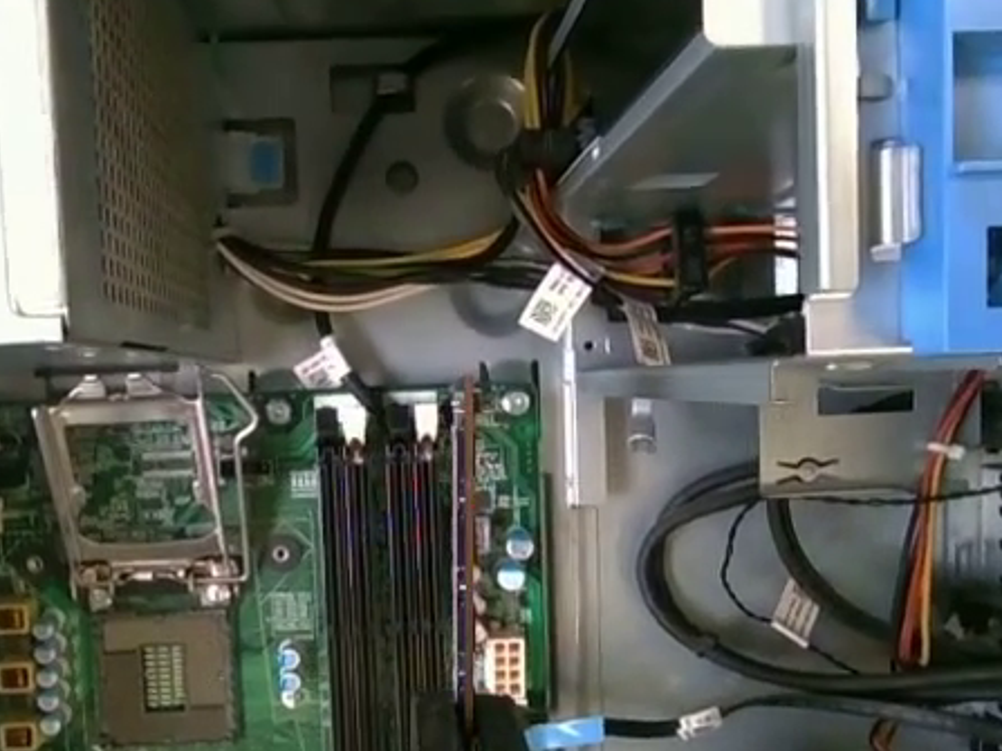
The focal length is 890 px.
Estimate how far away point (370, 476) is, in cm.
26.5
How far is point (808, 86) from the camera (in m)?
0.123
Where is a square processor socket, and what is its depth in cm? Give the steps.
Position in the image: (167, 673)
Edges: (102, 682), (234, 675)
Span in the image = √((234 - 102)² + (682 - 675)²) = 132 px
Real span ≈ 4.0 cm
Depth = focal length × real span / span in the image = 890 × 4.0 / 132 = 27.0 cm
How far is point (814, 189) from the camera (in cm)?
12.2
